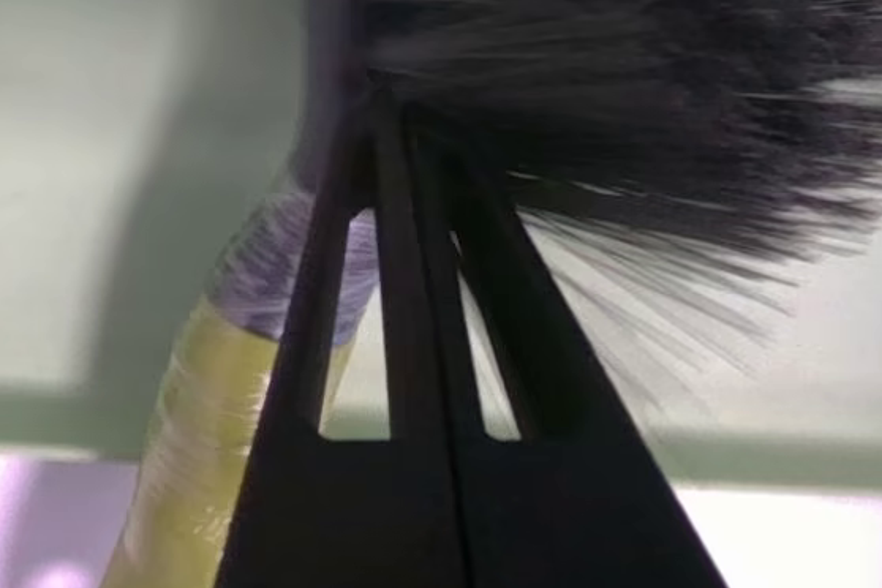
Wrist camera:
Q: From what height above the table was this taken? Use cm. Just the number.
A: 17.3
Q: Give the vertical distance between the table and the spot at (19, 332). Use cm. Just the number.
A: 0.0
